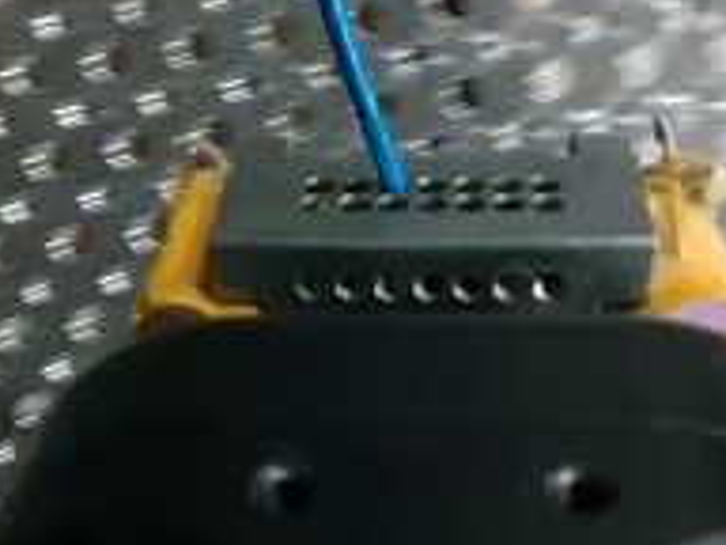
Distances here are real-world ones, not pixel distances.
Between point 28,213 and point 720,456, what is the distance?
22.8cm

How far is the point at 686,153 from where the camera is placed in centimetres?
25.8

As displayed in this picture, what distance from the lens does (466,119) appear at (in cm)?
26.2

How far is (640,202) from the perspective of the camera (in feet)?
0.40

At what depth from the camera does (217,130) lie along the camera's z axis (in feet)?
0.88

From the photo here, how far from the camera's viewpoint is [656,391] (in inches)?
3.34

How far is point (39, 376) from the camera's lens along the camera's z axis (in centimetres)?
28.5

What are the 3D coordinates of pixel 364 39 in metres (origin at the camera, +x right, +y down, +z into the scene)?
(0.001, -0.052, 0.261)

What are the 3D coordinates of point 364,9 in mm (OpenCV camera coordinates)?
(1, -59, 260)

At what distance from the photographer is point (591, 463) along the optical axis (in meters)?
0.08

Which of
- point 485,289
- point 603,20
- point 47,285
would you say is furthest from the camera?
point 47,285

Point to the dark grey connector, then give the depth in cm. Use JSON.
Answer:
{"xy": [432, 240], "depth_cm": 11.9}

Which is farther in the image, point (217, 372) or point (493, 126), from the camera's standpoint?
point (493, 126)

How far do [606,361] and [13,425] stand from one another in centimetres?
22.9

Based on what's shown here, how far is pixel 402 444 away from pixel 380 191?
0.05 m

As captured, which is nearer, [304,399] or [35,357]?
[304,399]

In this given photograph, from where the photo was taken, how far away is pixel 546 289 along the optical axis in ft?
0.40
